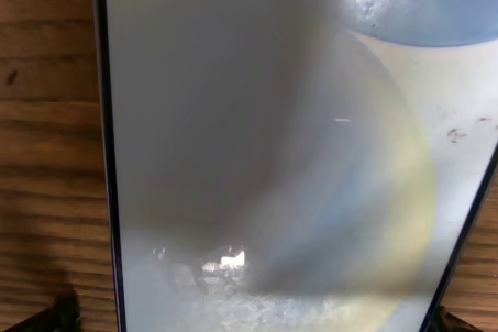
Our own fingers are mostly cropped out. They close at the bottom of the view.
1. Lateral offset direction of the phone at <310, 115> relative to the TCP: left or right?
right
